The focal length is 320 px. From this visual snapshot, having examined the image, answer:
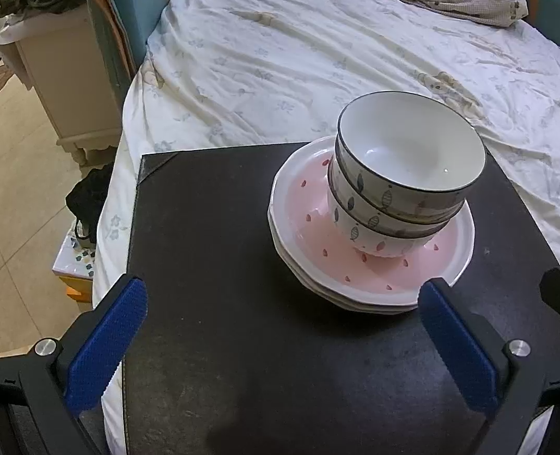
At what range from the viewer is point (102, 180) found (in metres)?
0.588

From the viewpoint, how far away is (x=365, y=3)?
2.372ft

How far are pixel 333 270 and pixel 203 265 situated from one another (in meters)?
0.119

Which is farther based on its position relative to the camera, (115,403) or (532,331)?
(532,331)

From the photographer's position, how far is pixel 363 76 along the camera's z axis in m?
0.493

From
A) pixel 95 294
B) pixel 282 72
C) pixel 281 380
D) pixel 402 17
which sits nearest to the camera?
pixel 281 380

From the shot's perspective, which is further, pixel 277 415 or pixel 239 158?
pixel 239 158

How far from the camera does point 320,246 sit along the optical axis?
284mm

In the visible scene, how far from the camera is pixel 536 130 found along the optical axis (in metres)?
0.417

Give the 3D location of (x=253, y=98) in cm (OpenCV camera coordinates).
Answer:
(-3.9, -18.8, 44.3)

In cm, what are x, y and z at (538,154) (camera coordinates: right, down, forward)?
(39.9, -9.7, 36.6)

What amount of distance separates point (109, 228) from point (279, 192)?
0.192 metres

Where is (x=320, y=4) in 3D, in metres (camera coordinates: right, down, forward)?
(0.111, -0.598, 0.712)

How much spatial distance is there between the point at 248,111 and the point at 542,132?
51.8cm

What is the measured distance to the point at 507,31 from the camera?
2.354 feet

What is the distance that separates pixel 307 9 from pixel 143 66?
47.1 centimetres

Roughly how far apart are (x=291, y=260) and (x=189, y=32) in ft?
1.736

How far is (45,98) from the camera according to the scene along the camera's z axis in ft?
2.284

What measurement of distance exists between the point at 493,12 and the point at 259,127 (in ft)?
3.124

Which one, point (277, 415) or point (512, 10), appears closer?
point (277, 415)

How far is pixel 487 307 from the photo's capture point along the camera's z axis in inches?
10.68

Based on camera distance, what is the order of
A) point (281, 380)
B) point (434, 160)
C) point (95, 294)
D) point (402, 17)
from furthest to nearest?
point (402, 17), point (95, 294), point (281, 380), point (434, 160)

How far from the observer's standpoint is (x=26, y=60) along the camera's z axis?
577 mm
